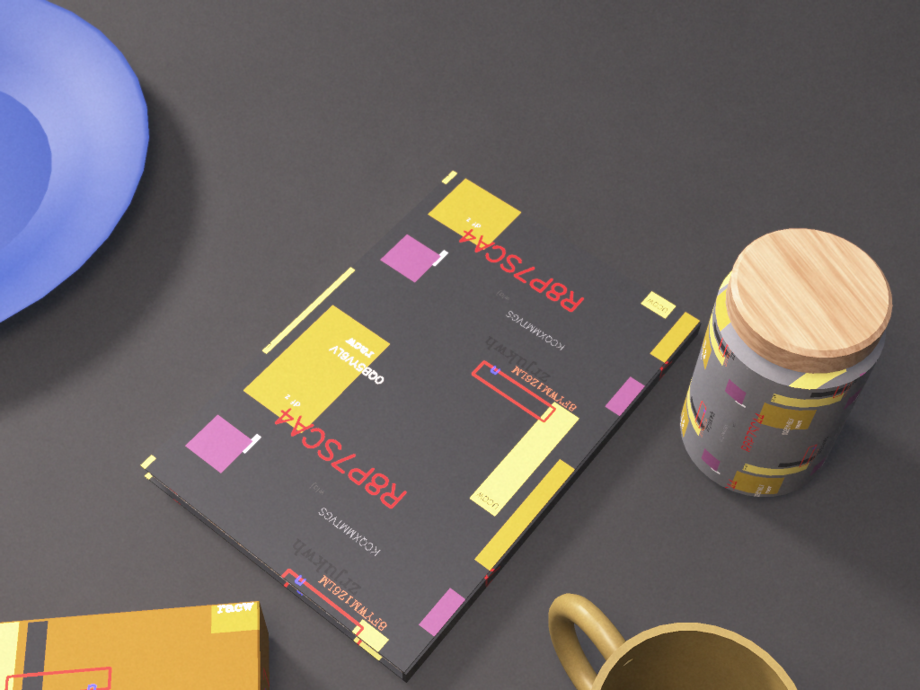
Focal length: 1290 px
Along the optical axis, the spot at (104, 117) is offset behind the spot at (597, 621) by 9 in.
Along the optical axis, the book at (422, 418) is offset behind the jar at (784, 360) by 4 in.
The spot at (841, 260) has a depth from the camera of 20 in.
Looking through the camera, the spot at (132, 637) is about 20 in away.
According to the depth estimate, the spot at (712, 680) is 19 in from the camera.
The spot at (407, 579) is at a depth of 21 in.
